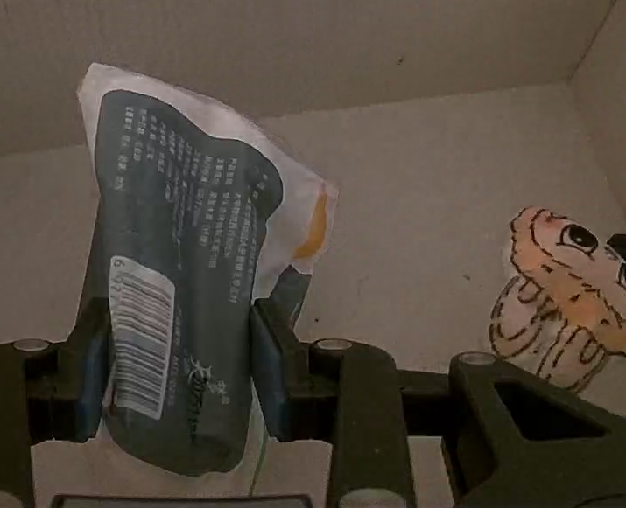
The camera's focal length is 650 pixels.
<question>Estimate the camera's range to the spot at pixel (182, 380). Reply in plain English.</question>
<answer>5.3 inches or so.</answer>
<question>how far the spot at pixel (276, 353) from the dark grey snack pouch @ (180, 258)
Reply in plain English.</question>
<answer>1.4 inches or so.</answer>
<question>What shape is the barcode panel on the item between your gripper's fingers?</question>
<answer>It is a rectangle, longer than it is wide.</answer>
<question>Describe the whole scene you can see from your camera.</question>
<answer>Your black gripper is around a packaged item with a barcode and printed text on it, inside what looks like a plain cardboard box. To the right, partly out of view, is a cartoon animal figure with big eyes and an orange, fluffy-looking body. The lighting is rather dim.</answer>
<question>Estimate the distance from the camera to the dark grey snack pouch @ (180, 258). Reply in plain English.</question>
<answer>About 5.5 inches from the camera.</answer>
<question>Find the distance between the spot at pixel (186, 334) and the camera. Reply in plain English.</question>
<answer>Roughly 5.4 inches from the viewpoint.</answer>
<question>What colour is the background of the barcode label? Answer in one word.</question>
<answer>White</answer>
